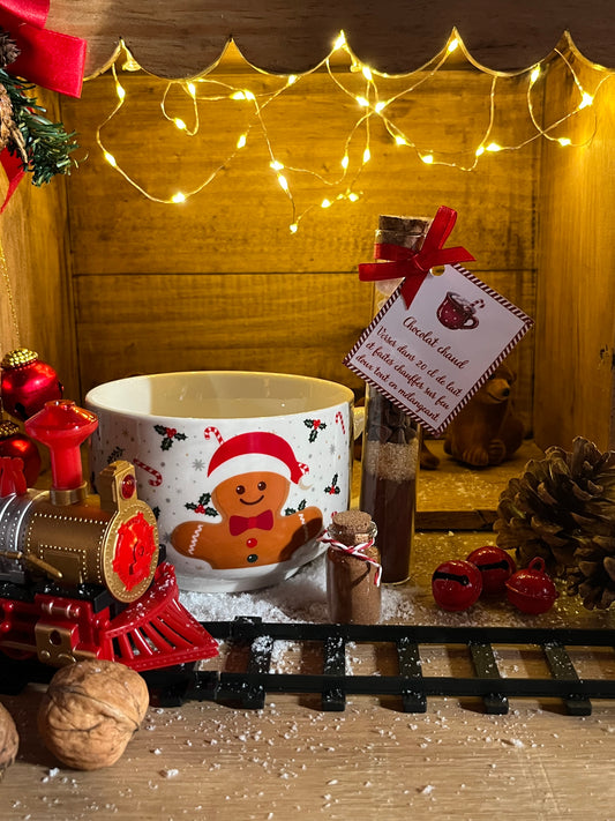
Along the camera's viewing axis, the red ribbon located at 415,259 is 53 centimeters out.
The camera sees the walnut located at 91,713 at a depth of 42 centimeters.
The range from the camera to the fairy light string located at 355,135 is 72 centimeters.
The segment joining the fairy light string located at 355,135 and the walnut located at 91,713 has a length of 40 centimeters.
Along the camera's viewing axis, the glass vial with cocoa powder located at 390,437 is 55 centimeters out.
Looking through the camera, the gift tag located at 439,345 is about 54 centimeters away.
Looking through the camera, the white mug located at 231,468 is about 52 centimeters away.
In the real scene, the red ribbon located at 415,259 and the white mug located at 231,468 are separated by 11 centimeters, point to point.
